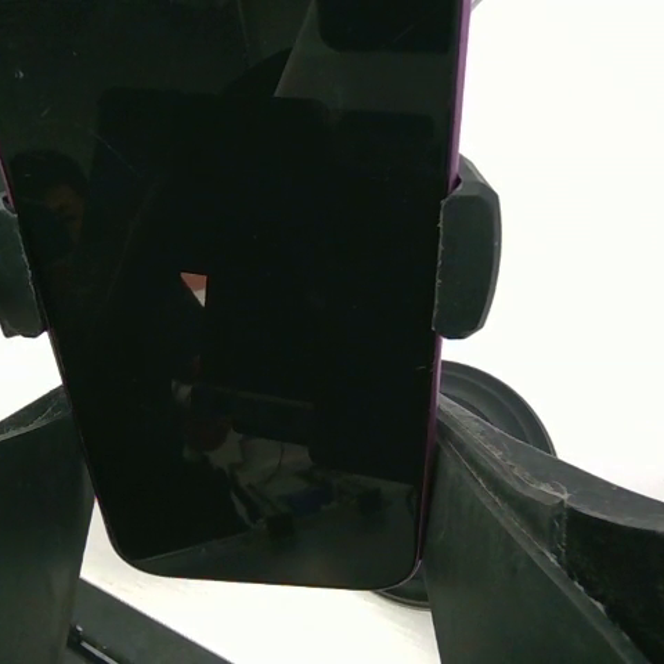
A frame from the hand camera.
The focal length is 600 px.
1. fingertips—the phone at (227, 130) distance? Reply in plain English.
It's 8 centimetres.
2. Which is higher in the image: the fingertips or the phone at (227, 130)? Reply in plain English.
In the image, the phone at (227, 130) appears higher than the fingertips.
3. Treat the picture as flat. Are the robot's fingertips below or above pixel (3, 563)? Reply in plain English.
The robot's fingertips appear above pixel (3, 563) in the picture.
